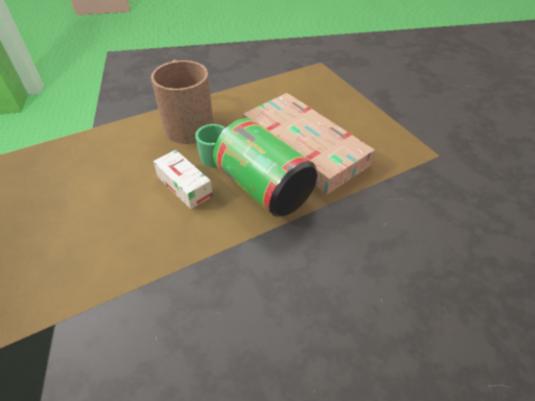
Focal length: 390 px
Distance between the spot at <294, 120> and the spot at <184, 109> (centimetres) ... 14.7
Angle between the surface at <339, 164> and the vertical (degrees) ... 89
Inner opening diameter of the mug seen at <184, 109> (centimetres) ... 6.6
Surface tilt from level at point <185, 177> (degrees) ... 0
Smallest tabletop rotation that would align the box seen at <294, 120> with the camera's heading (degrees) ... 41
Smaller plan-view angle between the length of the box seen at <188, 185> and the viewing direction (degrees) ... 43
